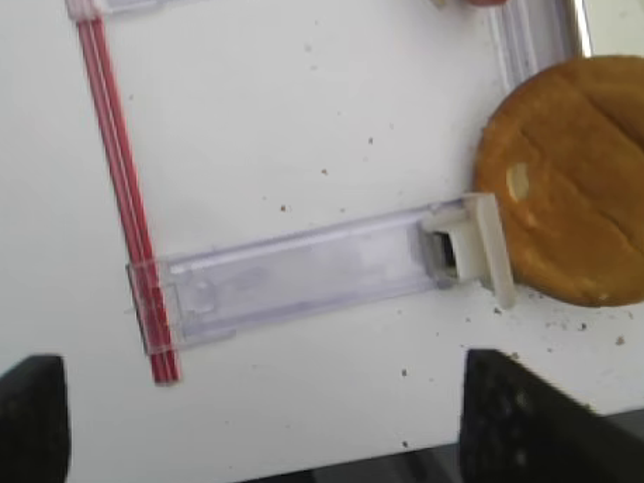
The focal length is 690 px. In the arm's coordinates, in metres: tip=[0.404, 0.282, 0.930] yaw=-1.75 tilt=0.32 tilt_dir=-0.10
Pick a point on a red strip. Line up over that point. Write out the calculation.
Red strip: at (110, 116)
Spot straight below the gripper: (268, 286)
Gap right in the image ≈ -0.066 m
Gap up in the image ≈ 0.071 m
Image right, in the arm's axes = (cos(yaw), sin(yaw)) = (cos(-1.75), sin(-1.75)) = (-0.178, -0.984)
Image up, in the arm's axes = (-sin(yaw), cos(yaw)) = (0.984, -0.178)
Move = gap right × image right + gap up × image up = -0.066 × (-0.178, -0.984) + 0.071 × (0.984, -0.178) = (0.082, 0.052) m
Target = tip + move = (0.404, 0.282) + (0.082, 0.052) = (0.486, 0.334) m
Distance to move = √(0.082² + 0.052²) = 0.097 m
Lined up before moving (within 0.02 m)? 0.097 ≥ 0.02, so no
